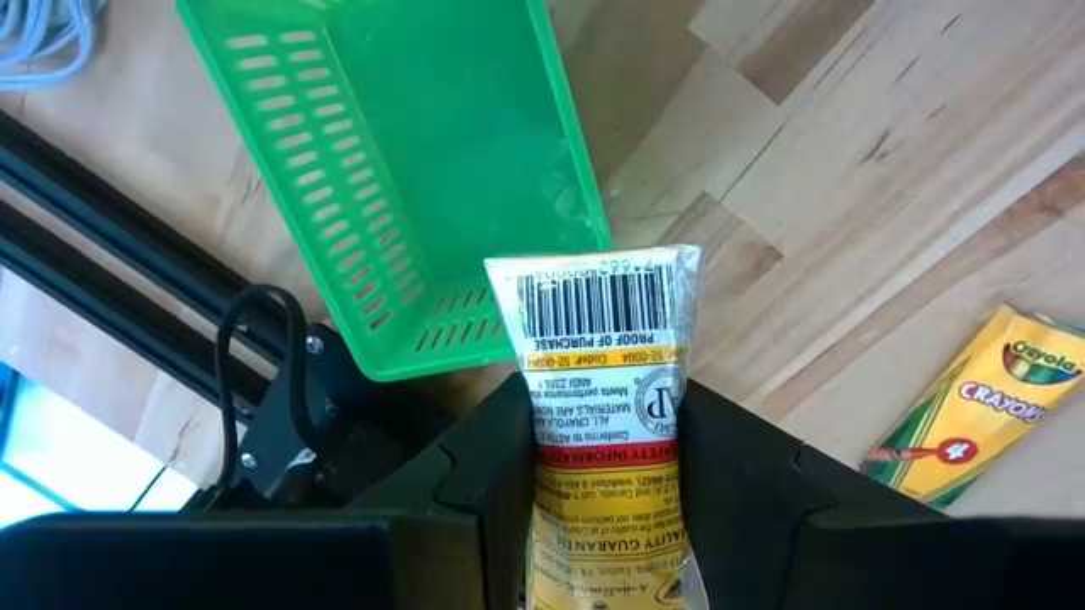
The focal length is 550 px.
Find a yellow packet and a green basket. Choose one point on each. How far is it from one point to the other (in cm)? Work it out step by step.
Yellow packet: at (1011, 375), depth ≈ 20.8 cm
Green basket: at (397, 95), depth ≈ 22.7 cm
Difference across the image ≈ 26.6 cm
Depth difference = 22.7 − 20.8 = 1.9 cm
Total distance = √(difference across the image² + depth difference²) = √(26.6² + 1.9²) = 26.7 cm
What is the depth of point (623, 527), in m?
0.09
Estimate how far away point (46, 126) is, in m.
0.27
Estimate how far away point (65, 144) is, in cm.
27.7
